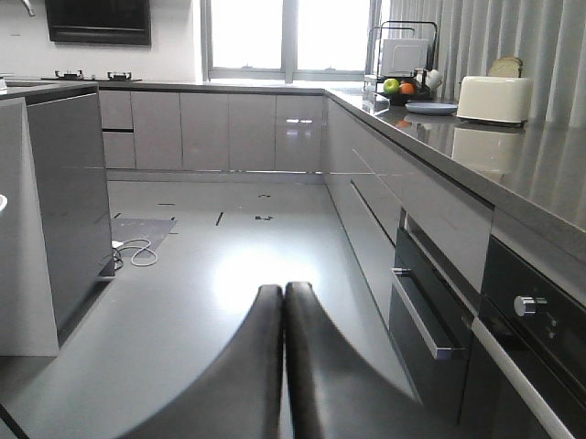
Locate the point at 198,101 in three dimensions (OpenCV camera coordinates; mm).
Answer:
(-695, -820, 3768)

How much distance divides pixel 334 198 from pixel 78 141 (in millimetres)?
1837

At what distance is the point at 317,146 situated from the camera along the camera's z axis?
390.9 cm

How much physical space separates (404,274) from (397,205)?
0.23m

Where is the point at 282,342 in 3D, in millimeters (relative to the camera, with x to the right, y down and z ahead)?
(0, 30, 94)

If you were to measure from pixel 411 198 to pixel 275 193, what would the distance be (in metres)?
2.35

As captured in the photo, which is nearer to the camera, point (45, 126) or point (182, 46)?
point (45, 126)

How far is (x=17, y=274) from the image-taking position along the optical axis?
5.002 ft

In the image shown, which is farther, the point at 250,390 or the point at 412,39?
the point at 412,39

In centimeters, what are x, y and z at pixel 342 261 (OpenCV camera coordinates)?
(32.2, 32.6, 239.0)

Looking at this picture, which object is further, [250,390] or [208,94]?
[208,94]

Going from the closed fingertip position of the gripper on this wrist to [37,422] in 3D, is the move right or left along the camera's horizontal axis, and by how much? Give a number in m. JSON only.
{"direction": "left", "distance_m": 0.694}

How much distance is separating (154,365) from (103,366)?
0.552 ft

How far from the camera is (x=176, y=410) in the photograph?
6.5 centimetres

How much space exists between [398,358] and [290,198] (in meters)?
2.05

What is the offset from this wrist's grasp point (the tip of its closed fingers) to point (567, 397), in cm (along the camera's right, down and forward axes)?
(38.3, 23.6, 49.1)

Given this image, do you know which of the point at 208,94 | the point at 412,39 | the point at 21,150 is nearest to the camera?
the point at 21,150

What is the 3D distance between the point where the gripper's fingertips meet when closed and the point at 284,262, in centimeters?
226.8

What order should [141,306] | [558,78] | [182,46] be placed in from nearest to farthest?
[558,78]
[141,306]
[182,46]

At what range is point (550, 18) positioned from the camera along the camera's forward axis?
170.7cm

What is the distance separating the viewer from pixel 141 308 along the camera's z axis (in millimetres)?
1896

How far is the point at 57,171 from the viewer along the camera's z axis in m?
1.61

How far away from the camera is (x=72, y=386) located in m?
1.44

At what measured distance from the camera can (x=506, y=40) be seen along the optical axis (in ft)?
6.72

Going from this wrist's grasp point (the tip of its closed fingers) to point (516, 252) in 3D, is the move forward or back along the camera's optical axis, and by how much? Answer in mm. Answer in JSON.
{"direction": "forward", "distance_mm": 622}

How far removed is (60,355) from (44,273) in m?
0.30

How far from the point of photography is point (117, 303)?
1.95 meters
